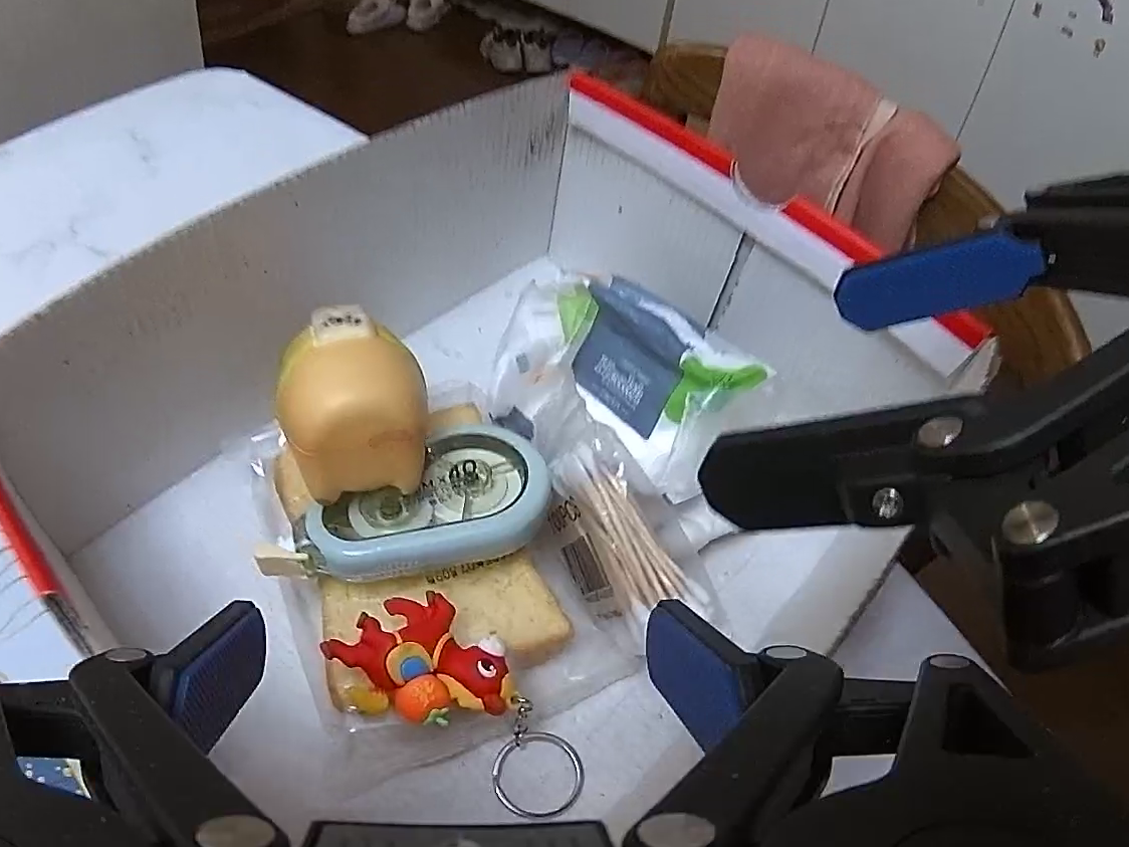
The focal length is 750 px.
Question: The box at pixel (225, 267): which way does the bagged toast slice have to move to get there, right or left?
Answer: left

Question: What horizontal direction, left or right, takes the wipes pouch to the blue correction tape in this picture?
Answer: left

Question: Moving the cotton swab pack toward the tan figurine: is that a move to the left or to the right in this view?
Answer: left

